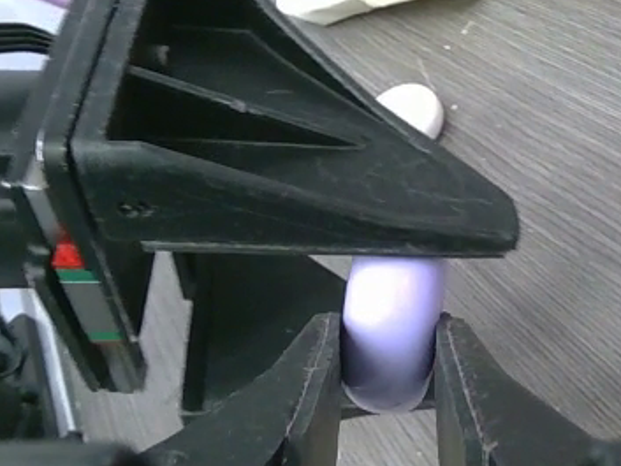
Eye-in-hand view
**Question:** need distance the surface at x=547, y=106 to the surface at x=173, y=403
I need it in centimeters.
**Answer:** 25.5 cm

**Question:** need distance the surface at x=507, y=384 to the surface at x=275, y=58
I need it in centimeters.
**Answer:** 9.1 cm

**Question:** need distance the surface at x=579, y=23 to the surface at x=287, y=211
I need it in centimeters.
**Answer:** 30.8 cm

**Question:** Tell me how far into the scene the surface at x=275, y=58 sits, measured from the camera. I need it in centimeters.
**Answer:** 15.6 cm

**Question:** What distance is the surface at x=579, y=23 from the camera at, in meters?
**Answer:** 0.368 m

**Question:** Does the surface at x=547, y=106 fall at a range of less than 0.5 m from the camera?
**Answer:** Yes

